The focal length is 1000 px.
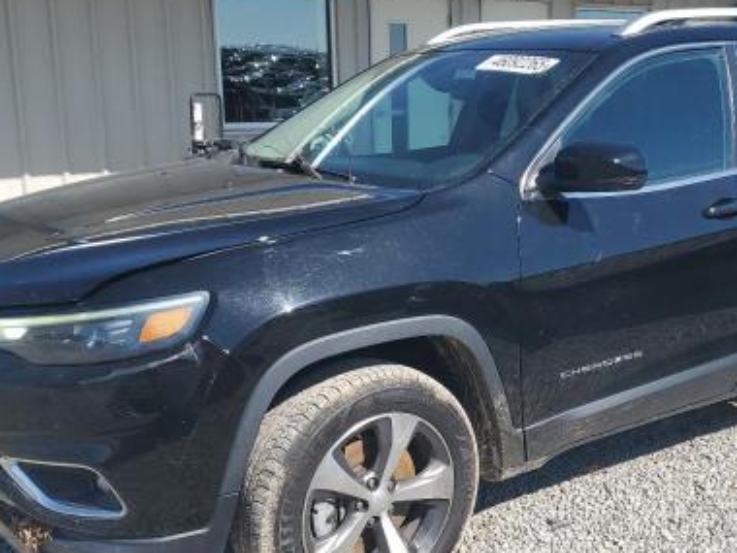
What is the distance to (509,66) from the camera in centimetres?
373

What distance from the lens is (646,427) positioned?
4.58 m

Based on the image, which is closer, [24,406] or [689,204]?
[24,406]

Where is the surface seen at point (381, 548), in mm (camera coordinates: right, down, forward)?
(39, 838, 3051)

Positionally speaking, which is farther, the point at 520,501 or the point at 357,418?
the point at 520,501

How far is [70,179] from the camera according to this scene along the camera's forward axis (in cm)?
841

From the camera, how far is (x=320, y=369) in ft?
9.69

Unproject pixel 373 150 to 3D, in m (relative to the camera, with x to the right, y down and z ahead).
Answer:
(0.02, -0.47, 3.81)

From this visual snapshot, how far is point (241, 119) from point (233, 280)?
6702mm

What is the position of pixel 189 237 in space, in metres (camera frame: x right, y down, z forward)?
(-0.50, -0.11, 2.86)

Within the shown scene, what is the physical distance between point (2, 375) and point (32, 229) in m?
0.61

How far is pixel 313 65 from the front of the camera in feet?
31.3

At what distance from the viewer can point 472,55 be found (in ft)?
13.0

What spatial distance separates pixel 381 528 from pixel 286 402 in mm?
525

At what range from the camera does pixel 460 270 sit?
3068 millimetres

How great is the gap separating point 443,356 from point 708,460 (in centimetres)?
165

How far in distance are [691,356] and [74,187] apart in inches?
94.8

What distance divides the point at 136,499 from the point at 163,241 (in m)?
0.71

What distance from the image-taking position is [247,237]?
9.37ft

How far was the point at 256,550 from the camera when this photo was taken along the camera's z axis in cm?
282

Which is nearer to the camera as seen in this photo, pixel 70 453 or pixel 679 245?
pixel 70 453
